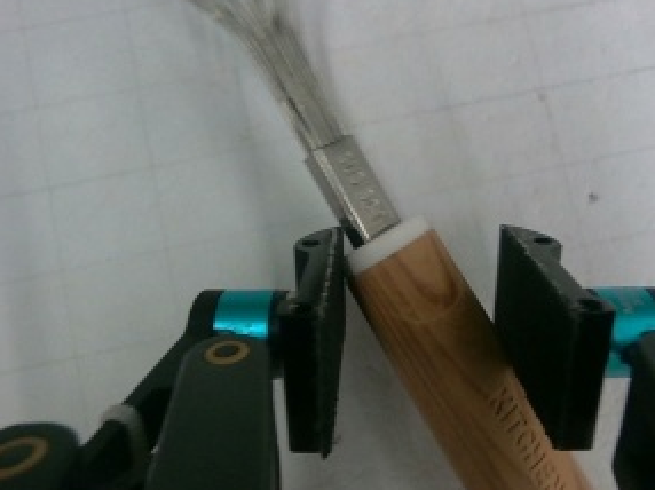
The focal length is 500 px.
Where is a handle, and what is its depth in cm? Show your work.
Position in the image: (523, 481)
Endpoints: (426, 418), (508, 369)
Span in pixels = sqrt((508 - 426)^2 + (418 - 369)^2) = 96 px
True span: about 1.7 cm
Distance from the camera = focal length * true span / span in pixels = 500 * 1.7 / 96 = 8.9 cm
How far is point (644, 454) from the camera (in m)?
0.063
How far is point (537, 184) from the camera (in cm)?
11.7
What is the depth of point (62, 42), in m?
0.116
